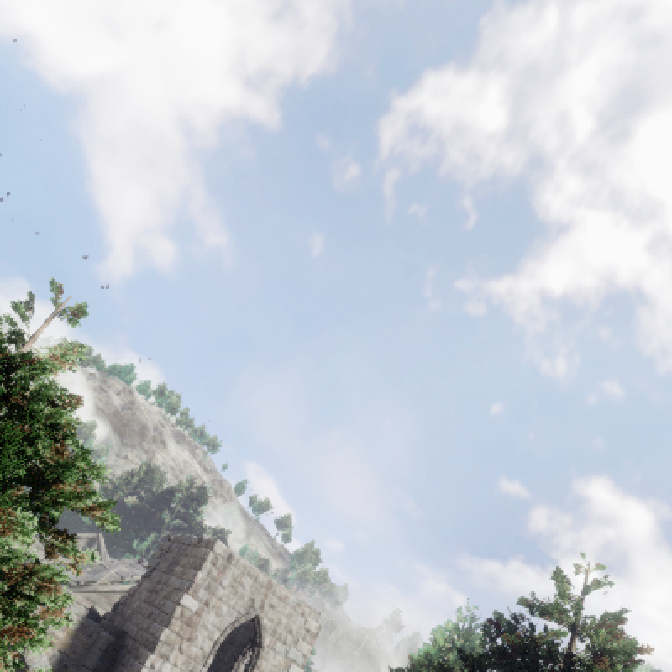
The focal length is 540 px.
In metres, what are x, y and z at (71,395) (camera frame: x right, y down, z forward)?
(-3.72, 0.90, 7.18)

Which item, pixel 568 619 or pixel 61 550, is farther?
pixel 568 619

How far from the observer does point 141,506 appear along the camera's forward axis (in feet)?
168

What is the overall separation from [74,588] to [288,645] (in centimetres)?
1237

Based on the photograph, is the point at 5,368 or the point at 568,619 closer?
the point at 5,368

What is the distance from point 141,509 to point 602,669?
48336 millimetres

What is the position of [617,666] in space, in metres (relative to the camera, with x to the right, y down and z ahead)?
(5.94, 7.11, 11.13)

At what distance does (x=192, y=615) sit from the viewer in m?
17.0

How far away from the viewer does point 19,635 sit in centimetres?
471

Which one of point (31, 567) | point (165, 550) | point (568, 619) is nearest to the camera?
point (31, 567)

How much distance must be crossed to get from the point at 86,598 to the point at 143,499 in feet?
95.3

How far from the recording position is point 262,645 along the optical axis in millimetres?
18294

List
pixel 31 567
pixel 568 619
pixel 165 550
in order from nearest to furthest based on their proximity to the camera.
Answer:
pixel 31 567, pixel 568 619, pixel 165 550

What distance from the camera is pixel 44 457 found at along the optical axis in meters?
6.32

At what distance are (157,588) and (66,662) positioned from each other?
3778 millimetres

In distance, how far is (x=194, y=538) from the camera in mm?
19655

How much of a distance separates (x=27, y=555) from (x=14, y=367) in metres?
3.16

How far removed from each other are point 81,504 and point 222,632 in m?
13.6

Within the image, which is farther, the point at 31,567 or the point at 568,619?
the point at 568,619

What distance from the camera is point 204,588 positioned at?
17529 millimetres

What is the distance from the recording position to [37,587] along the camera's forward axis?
20.9ft

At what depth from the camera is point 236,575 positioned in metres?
18.4

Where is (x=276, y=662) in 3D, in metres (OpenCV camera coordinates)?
(-2.23, 12.35, 18.50)
